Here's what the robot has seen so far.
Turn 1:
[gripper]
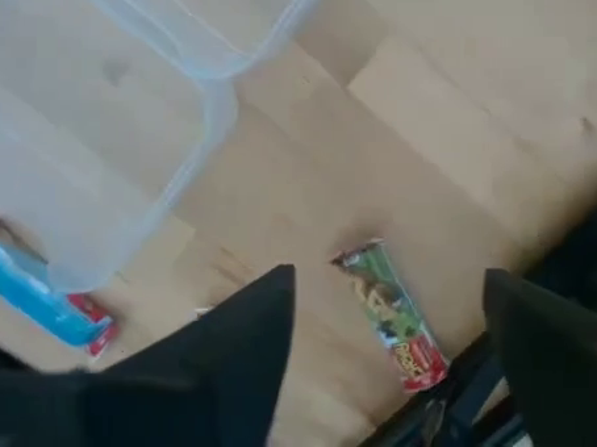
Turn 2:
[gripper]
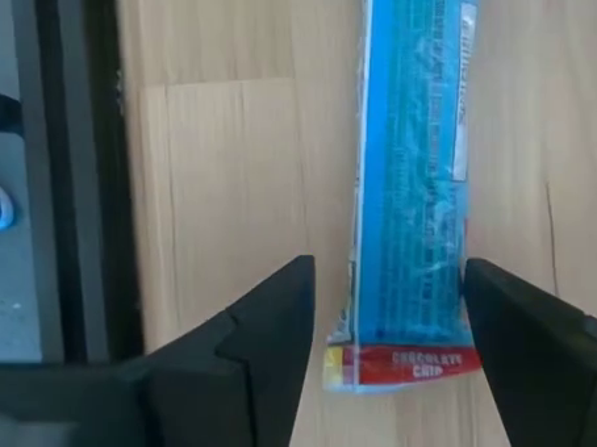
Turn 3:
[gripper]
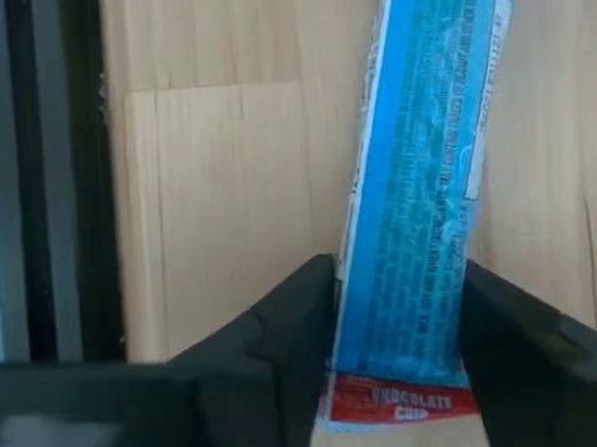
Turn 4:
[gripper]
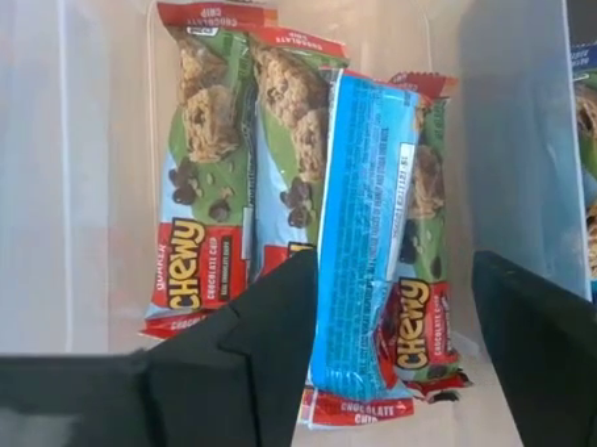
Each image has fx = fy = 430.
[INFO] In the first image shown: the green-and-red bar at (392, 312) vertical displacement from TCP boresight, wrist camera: 0.12 metres down
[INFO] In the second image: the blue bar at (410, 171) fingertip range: 0.03 metres
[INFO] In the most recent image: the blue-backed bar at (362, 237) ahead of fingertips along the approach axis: 0.03 metres
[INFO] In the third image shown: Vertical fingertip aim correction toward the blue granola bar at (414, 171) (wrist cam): up
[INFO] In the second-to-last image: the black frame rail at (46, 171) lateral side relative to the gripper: left
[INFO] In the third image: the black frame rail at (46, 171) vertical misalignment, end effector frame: 0.03 metres up
